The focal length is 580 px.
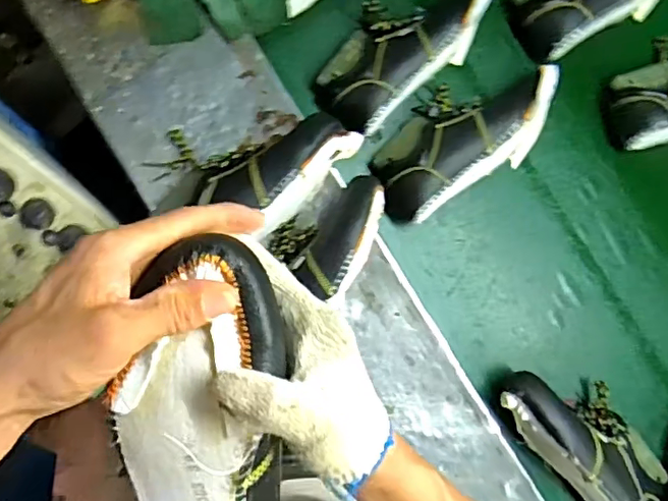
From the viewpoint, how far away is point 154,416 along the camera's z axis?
1.067 feet

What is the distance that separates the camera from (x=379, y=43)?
0.760m

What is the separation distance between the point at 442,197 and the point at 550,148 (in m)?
0.218

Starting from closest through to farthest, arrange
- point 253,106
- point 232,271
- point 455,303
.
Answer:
point 232,271, point 253,106, point 455,303

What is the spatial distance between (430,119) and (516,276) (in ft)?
0.848

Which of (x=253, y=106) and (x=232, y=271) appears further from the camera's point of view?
(x=253, y=106)

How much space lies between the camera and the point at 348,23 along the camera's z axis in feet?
2.690

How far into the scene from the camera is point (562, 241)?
2.809 feet

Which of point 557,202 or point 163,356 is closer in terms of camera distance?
point 163,356

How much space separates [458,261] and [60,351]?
0.645 m

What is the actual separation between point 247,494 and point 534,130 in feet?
2.216

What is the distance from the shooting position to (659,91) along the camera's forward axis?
0.803 metres

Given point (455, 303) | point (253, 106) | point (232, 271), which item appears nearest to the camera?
point (232, 271)

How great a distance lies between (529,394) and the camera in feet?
2.521

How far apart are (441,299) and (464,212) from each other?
0.434 feet

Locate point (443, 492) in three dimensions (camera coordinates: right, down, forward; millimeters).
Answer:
(67, 147, 365)

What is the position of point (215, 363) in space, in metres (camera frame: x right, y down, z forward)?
(-0.064, 0.060, 0.313)

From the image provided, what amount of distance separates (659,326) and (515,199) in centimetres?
27.8

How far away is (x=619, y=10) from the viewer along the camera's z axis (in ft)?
2.626

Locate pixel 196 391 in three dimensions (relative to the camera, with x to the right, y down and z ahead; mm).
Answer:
(-75, 76, 316)

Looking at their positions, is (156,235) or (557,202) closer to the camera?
(156,235)

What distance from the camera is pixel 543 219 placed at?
0.853m

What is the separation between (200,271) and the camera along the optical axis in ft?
1.011
